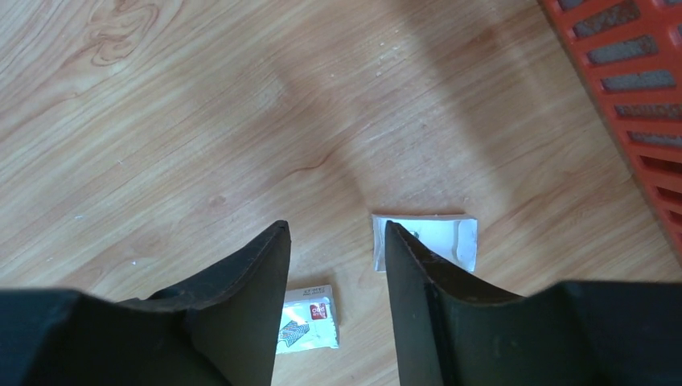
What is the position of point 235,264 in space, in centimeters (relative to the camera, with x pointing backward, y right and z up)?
(-9.7, -2.9, -2.1)

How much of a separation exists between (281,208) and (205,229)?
0.046 meters

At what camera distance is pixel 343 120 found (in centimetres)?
18.7

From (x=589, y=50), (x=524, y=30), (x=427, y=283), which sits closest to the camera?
(x=427, y=283)

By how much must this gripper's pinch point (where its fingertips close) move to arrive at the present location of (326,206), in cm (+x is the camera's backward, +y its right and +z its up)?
(-4.5, 0.0, 1.0)

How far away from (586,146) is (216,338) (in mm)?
208

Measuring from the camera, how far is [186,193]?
19.4 cm

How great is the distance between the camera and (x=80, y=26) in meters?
0.181

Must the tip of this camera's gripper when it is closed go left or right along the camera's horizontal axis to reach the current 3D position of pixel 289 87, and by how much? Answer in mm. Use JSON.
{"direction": "left", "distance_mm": 20}

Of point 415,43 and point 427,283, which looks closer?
point 427,283

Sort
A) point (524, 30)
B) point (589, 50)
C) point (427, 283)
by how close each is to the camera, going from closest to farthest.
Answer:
point (427, 283) → point (589, 50) → point (524, 30)

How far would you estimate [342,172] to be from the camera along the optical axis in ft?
0.628

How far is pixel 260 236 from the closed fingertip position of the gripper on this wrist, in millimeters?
32

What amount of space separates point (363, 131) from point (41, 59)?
177 mm

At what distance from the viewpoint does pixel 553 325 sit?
3.7cm

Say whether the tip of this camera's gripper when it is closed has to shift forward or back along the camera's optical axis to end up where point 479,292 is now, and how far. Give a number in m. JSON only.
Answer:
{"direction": "back", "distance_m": 0.074}

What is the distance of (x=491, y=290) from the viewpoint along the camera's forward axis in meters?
0.077

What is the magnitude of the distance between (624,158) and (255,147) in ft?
0.667

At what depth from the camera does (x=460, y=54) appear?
0.180 m

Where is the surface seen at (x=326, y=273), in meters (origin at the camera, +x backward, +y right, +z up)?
(-0.201, -0.006, -0.048)

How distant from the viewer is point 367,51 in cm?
18.1

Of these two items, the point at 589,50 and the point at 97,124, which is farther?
the point at 97,124

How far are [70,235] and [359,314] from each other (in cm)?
17.6

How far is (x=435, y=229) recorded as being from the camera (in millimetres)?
187

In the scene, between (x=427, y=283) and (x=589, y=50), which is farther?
(x=589, y=50)

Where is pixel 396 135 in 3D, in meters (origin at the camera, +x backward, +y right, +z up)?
(-0.188, 0.032, 0.030)

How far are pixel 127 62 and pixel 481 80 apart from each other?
189 millimetres
